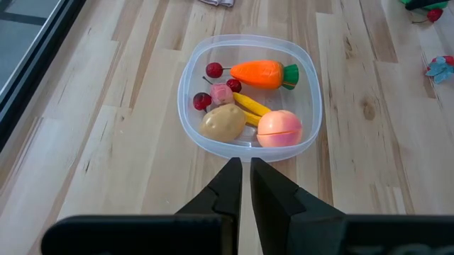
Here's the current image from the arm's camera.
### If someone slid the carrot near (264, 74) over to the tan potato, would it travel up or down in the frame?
Down

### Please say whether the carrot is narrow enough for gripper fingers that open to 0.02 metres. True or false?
False

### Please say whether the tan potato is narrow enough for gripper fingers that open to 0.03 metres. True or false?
False

